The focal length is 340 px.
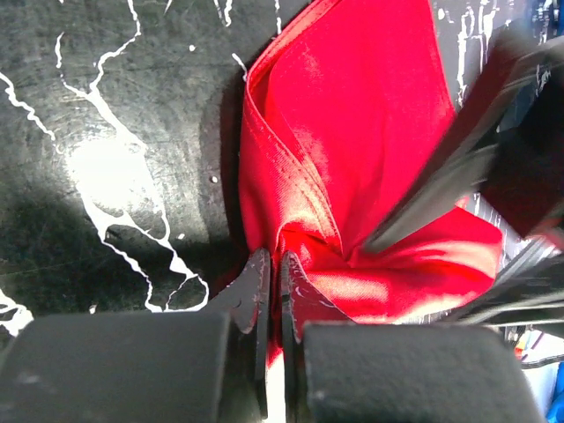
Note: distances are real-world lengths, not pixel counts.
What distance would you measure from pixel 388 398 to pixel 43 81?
11.8cm

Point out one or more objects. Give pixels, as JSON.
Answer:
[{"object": "cloth", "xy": [274, 265]}]

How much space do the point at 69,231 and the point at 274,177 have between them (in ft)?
0.24

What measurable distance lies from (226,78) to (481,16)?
248 mm

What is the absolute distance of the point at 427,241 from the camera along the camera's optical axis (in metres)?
0.22

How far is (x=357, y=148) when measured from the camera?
19.3cm

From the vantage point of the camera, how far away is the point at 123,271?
12.3cm

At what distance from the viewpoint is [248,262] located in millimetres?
126

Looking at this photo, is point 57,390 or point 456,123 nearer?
point 57,390

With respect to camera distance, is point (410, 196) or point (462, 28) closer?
point (410, 196)

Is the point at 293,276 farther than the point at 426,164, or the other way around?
the point at 426,164

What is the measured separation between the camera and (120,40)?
110 mm

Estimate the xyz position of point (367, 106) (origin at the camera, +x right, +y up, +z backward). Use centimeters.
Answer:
(4.8, 6.2, -19.5)

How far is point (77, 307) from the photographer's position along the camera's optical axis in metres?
0.12

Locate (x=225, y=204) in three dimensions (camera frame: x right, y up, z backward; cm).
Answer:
(-2.5, 0.4, -14.6)

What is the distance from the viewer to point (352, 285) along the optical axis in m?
0.17

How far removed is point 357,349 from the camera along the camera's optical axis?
4.3cm

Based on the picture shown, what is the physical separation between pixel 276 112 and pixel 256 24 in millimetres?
36
